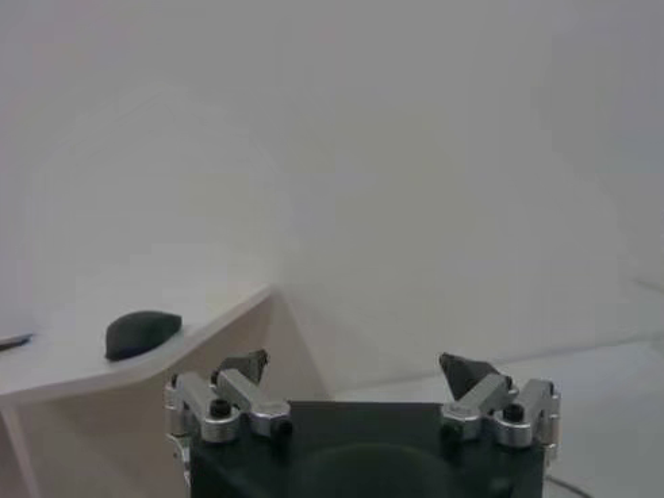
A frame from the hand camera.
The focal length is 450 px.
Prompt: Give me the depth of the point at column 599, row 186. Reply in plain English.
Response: 617 mm from the camera.

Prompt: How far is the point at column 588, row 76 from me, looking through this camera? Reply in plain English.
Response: The depth is 599 mm.

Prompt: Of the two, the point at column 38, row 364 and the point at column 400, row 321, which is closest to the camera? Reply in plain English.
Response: The closer one is the point at column 38, row 364.

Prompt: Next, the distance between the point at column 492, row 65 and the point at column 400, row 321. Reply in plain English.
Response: I get 395 mm.

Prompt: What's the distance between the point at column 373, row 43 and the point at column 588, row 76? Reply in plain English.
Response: Around 297 mm.

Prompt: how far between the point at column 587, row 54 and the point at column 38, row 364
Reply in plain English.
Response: 827 mm

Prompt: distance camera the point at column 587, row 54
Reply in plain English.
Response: The point at column 587, row 54 sits about 595 mm away.

